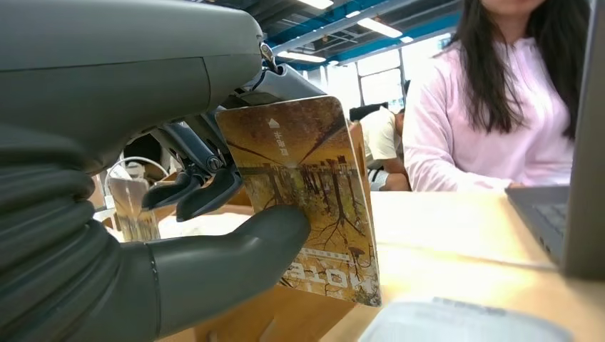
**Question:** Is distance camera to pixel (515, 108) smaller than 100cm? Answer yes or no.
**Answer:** yes

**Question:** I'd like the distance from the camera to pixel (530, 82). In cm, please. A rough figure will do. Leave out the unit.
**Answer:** 61

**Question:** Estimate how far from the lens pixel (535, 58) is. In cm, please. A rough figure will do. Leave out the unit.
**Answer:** 62

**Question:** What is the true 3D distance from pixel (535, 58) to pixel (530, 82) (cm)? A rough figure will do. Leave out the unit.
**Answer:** 5

